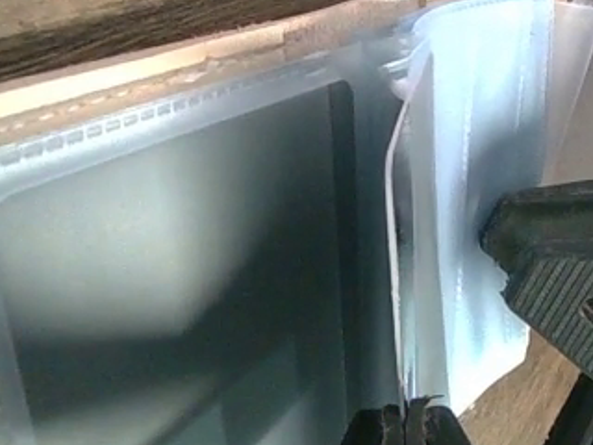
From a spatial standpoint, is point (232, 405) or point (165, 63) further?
point (232, 405)

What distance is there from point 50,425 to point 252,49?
0.05 m

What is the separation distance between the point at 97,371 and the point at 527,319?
0.09 m

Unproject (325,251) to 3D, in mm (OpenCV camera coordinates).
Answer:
(5, 5, 117)

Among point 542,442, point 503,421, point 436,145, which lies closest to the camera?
point 436,145

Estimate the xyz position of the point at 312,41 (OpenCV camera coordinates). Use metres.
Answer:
(0.002, -0.026, 0.104)

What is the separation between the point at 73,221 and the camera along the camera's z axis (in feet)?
0.26

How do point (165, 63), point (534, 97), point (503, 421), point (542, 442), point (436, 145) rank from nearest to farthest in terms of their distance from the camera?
point (165, 63), point (436, 145), point (534, 97), point (503, 421), point (542, 442)

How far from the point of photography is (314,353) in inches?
4.74

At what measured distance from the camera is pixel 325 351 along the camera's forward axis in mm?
123

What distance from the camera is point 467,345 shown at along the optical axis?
168 mm

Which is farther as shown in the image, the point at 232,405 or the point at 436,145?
the point at 436,145

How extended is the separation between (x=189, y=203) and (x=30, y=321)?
2.3 cm

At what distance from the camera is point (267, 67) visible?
0.10 meters

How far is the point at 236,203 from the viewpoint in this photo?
3.85 inches

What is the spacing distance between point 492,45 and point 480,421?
4.38 inches

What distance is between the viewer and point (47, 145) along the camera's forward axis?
74 mm

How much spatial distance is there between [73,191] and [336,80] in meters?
0.05

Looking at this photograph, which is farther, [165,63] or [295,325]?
[295,325]

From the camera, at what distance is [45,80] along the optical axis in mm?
73

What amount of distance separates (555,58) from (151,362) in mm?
119

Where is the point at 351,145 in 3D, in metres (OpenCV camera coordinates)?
(0.009, -0.012, 0.117)

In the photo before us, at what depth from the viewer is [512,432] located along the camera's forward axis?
9.01 inches
